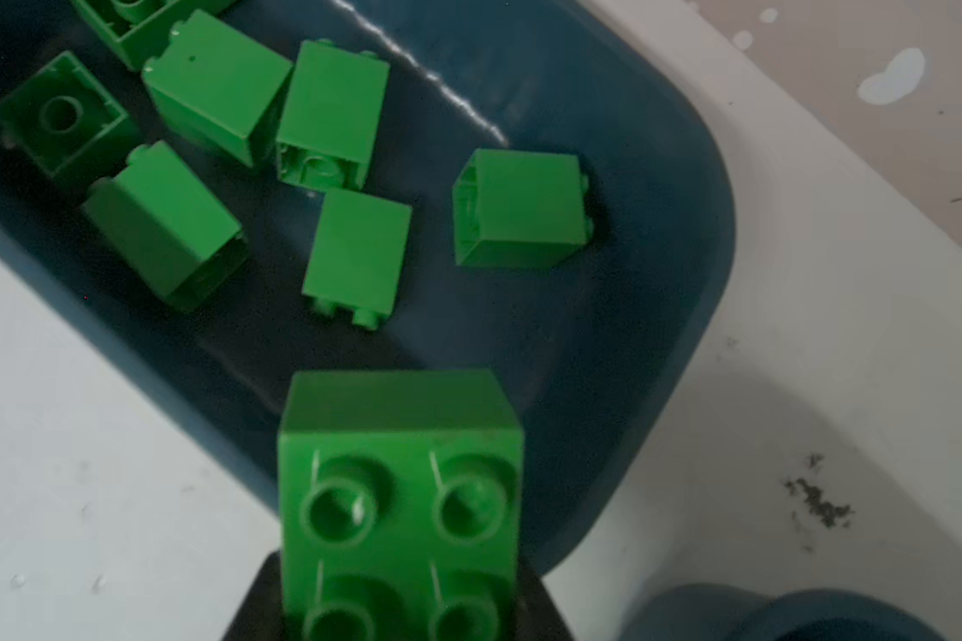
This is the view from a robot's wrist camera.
**Question:** In the camera image, which one lacks the other on its left side: the smaller green brick @ (174, 232) or the longer studded green brick @ (402, 449)?
**Answer:** the smaller green brick

**Question:** Would it be false to say the smaller green brick @ (174, 232) is to the right of the longer studded green brick @ (402, 449) from the camera's view?
**Answer:** yes

**Question:** Which wording, closer to or farther from, turns 'the longer studded green brick @ (402, 449) is ___ the lens than the smaller green brick @ (174, 232)' into a correct statement?
**Answer:** closer to

